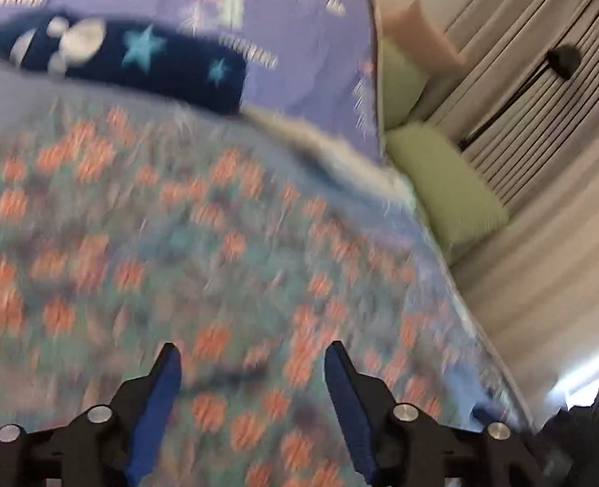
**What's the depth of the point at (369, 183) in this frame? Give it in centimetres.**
47.4 centimetres.

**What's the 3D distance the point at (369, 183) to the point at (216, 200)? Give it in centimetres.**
28.6 centimetres.

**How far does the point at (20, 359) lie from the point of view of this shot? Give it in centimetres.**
9.8 centimetres.

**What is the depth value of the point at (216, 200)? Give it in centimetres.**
24.8 centimetres.

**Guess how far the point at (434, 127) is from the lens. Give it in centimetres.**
140.6 centimetres.

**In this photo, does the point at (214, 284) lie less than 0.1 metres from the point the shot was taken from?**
No.

